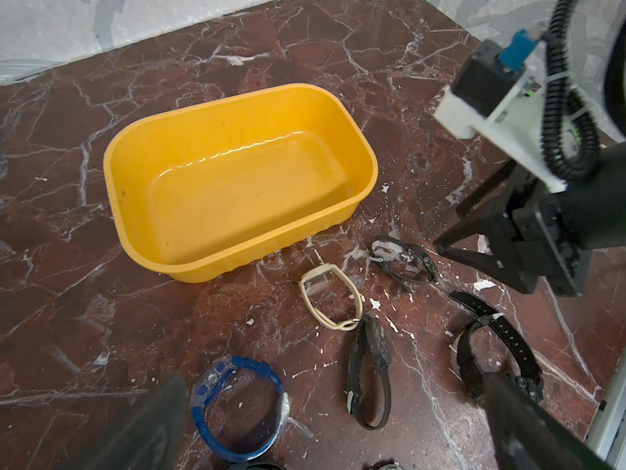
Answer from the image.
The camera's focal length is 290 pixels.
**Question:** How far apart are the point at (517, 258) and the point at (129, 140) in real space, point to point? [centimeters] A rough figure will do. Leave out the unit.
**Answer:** 35

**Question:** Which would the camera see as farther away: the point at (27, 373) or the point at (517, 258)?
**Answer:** point at (27, 373)

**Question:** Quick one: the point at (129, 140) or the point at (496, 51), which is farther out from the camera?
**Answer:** point at (129, 140)

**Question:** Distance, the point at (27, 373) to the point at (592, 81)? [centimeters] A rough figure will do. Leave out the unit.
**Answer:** 85

